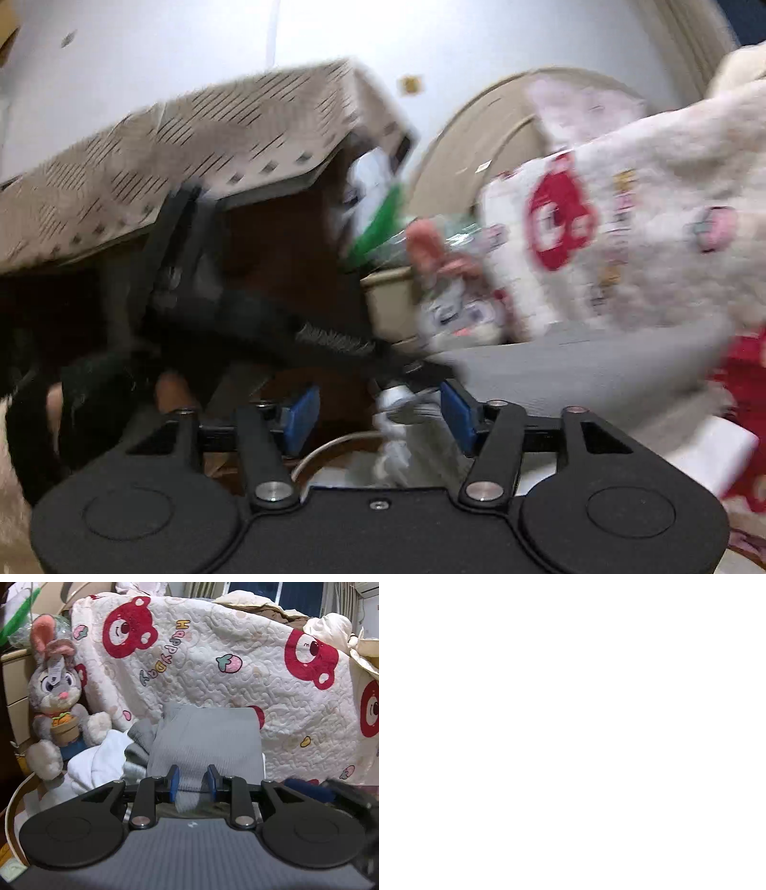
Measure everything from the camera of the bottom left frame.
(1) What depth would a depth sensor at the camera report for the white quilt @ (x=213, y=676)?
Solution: Estimated at 48.3 cm.
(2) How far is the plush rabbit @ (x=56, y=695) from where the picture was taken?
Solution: About 39.5 cm.
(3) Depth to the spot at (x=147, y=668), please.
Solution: Maybe 51.8 cm.
